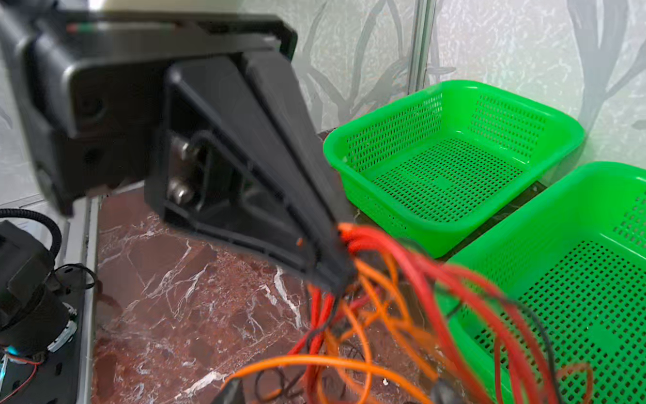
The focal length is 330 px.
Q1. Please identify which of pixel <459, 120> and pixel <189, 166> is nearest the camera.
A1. pixel <189, 166>

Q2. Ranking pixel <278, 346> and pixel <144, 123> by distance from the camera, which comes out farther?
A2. pixel <278, 346>

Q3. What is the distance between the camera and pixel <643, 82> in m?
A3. 0.428

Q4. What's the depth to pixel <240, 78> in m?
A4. 0.107

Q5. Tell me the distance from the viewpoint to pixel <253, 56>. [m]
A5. 0.115

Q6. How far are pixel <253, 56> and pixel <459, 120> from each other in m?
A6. 0.636

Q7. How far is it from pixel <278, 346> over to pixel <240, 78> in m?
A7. 0.340

